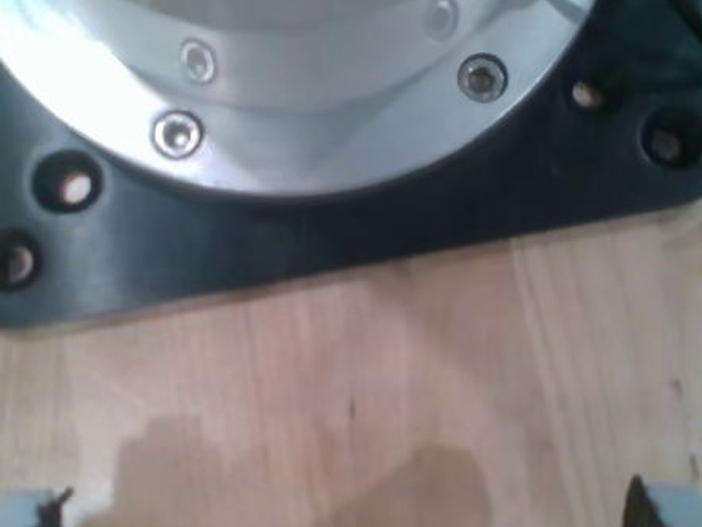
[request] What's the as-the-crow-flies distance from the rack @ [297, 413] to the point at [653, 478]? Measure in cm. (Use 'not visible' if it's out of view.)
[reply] not visible
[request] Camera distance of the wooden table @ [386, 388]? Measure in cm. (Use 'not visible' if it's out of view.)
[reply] Roughly 17.5 centimetres.
